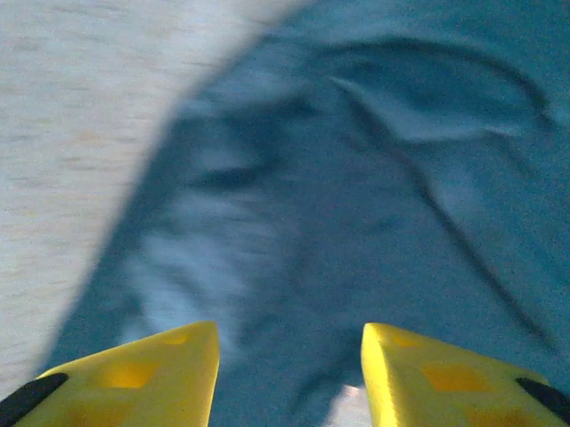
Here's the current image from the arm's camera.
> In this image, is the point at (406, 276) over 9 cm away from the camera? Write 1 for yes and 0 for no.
1
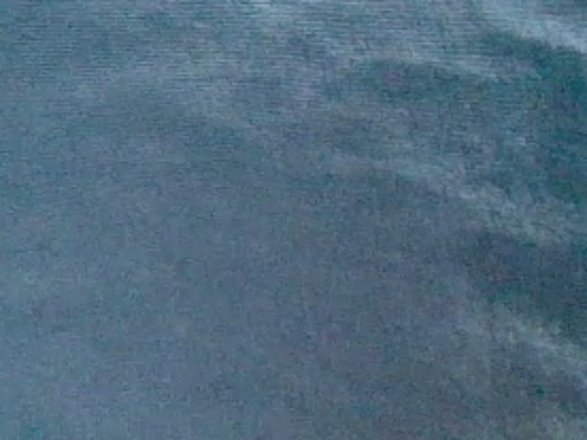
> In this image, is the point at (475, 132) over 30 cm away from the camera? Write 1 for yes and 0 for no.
0
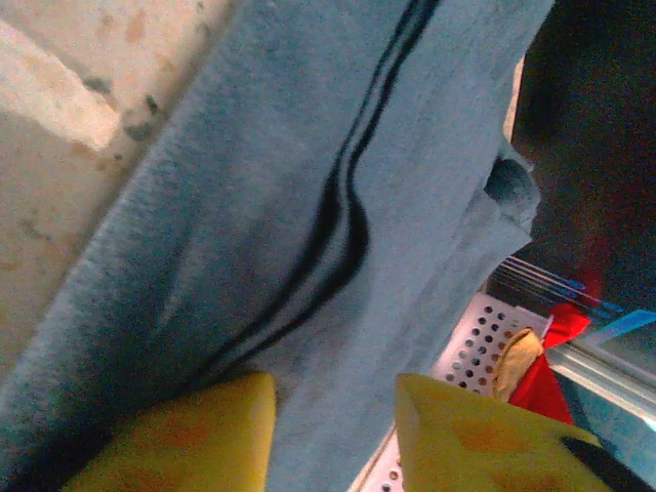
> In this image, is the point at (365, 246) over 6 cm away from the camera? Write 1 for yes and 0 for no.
1
